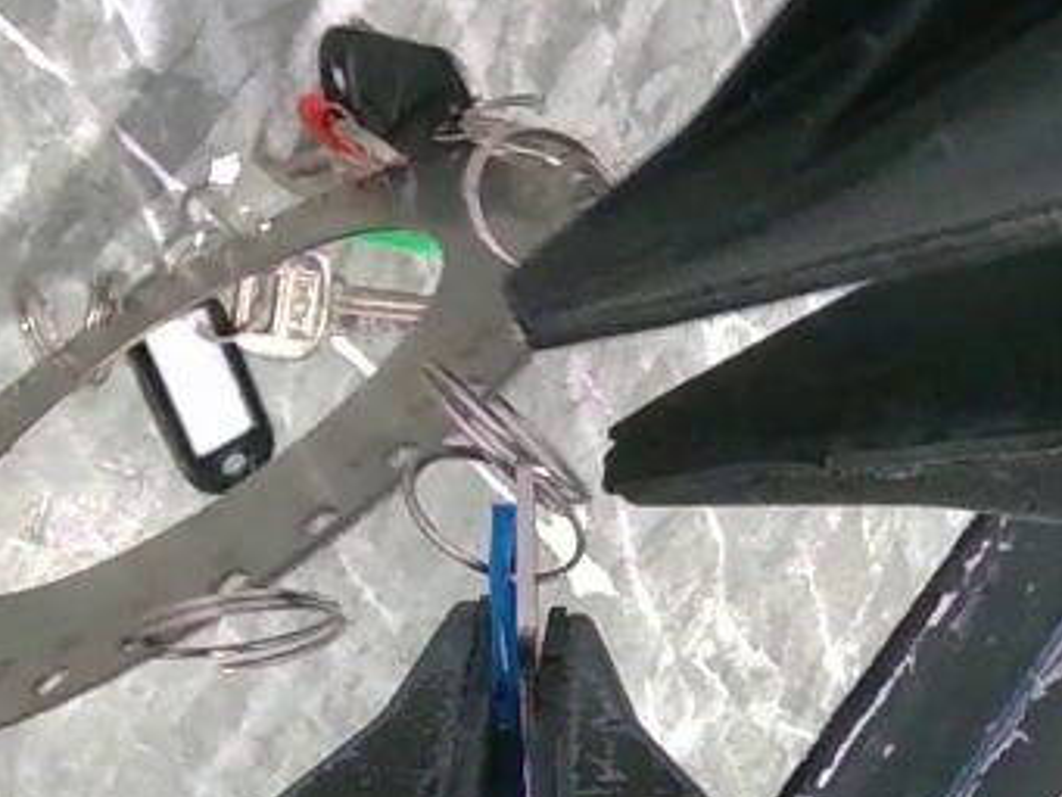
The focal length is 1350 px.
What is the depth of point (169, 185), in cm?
27.3
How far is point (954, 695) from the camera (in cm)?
45.7
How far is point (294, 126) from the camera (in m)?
0.284
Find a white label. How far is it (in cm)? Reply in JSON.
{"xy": [191, 365], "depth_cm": 28.1}
